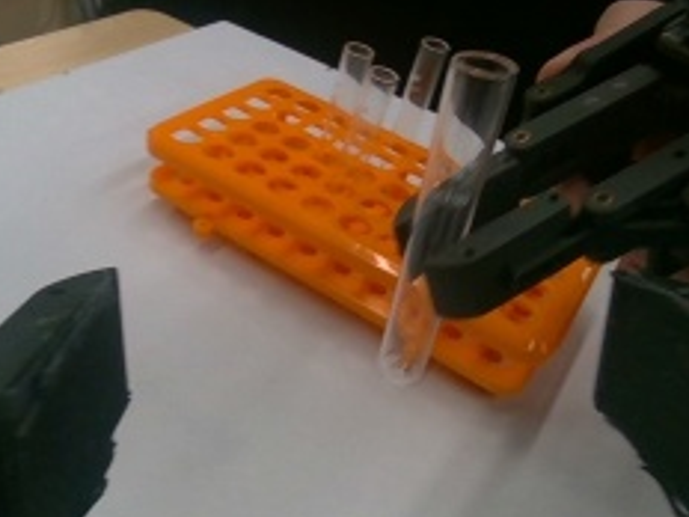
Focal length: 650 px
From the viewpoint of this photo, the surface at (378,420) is 0.297 metres away.
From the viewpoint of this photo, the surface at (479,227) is 0.189 metres away.
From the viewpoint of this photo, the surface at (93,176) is 0.394 metres away.
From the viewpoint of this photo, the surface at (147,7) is 1.420 metres away.
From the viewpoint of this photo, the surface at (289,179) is 0.349 metres away.
